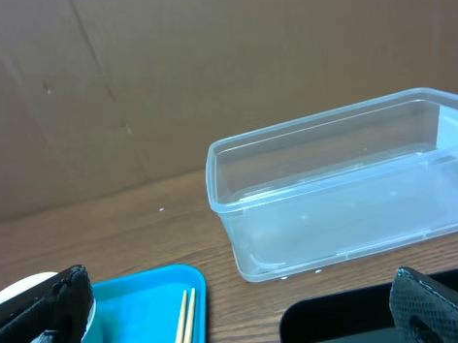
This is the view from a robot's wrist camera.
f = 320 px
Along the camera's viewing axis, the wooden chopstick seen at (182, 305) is thirty-three centimetres out.
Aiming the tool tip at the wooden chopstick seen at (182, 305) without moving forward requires six centimetres left and twenty centimetres down.
